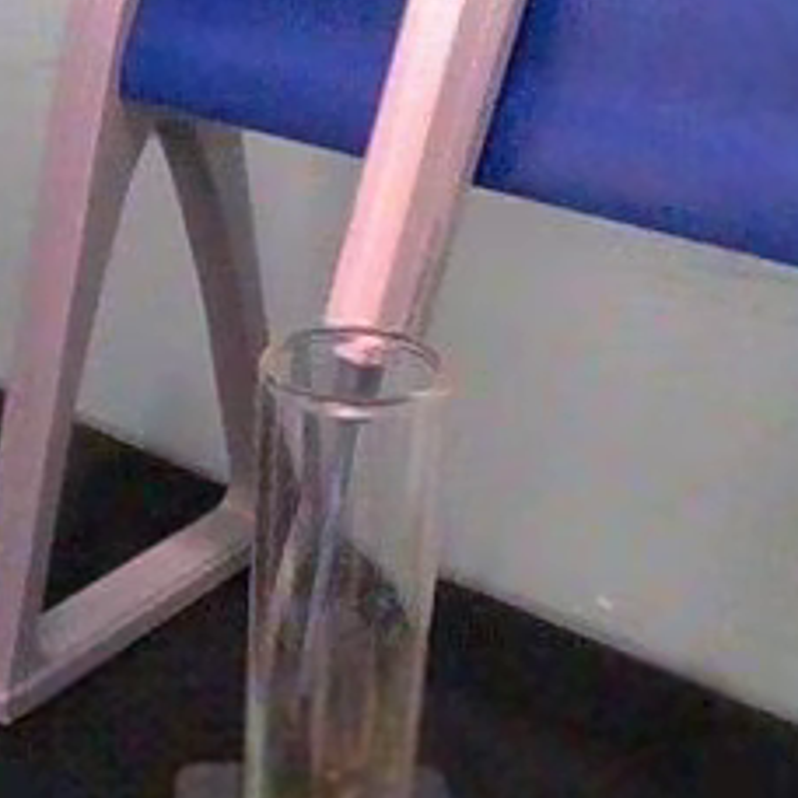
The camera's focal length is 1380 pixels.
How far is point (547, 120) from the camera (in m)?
0.330
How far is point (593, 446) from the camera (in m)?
0.493
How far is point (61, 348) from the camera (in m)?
0.424
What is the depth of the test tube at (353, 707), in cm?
12.4
